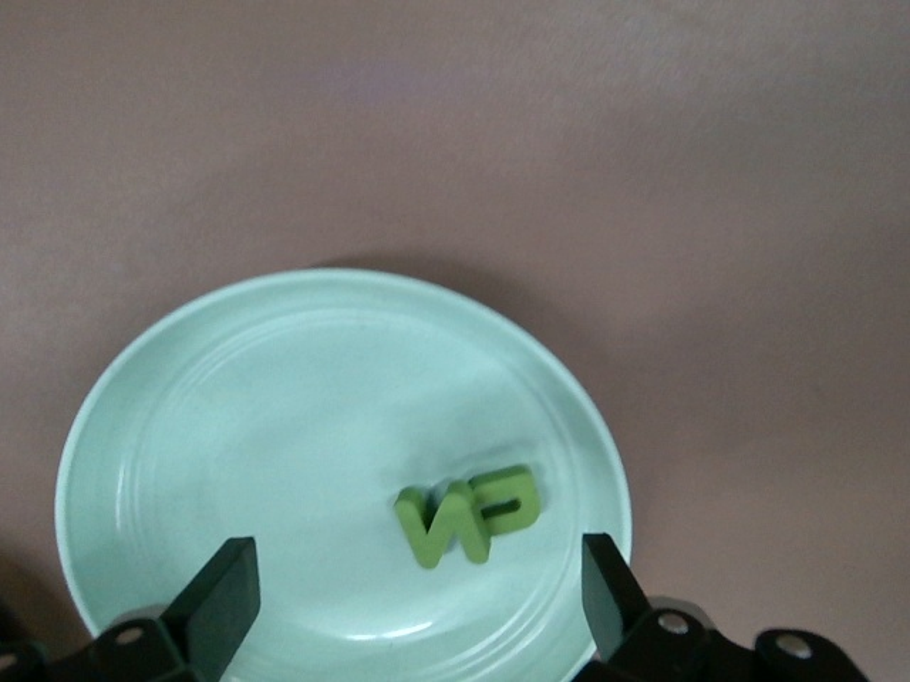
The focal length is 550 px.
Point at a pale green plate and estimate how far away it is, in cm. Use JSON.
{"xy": [213, 412], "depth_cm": 19.9}
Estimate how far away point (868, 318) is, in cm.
20.4
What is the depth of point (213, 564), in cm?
13.0
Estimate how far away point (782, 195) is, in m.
0.19
